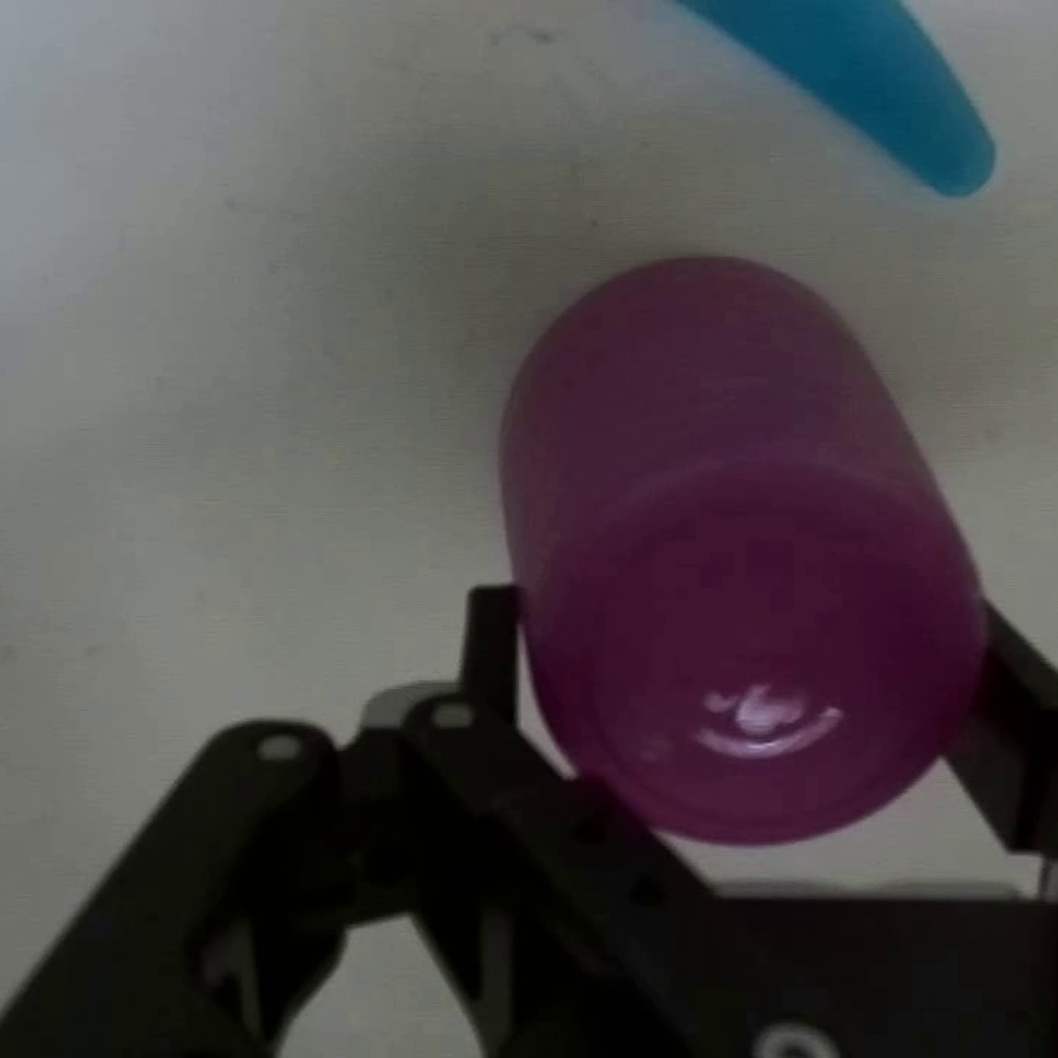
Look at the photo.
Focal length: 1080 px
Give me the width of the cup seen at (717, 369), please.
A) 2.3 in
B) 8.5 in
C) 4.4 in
A) 2.3 in

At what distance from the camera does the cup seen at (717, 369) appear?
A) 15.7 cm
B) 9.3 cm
A) 15.7 cm

